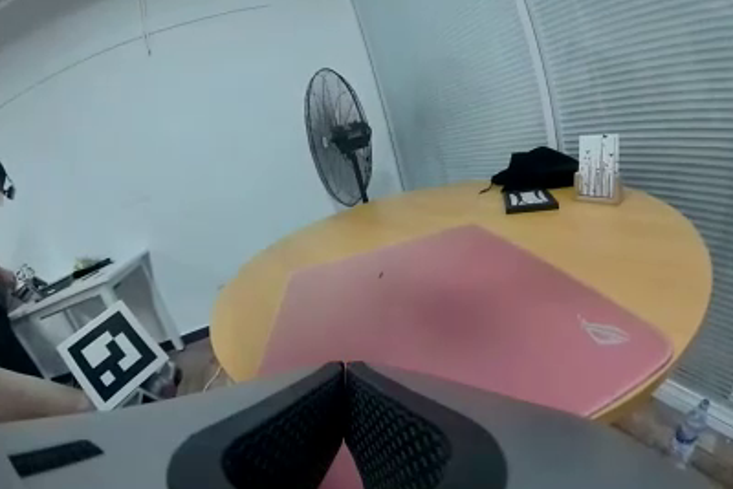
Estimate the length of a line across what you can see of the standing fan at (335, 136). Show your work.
Actual size ≈ 35.9 cm
Edges: (308, 144), (370, 128)
Size in the image = √((370 − 308)² + (144 − 128)²) = 64 px
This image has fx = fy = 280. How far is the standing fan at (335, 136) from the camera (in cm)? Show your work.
Depth = focal length × actual size / size in the image = 280 × 35.9 / 64 = 157.1 cm
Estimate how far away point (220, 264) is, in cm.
163.1
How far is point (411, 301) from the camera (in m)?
0.349
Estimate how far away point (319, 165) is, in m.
1.545
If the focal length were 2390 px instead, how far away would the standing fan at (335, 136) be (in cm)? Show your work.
Depth = focal length × actual size / size in the image = 2390 × 35.9 / 64 = 1340.6 cm
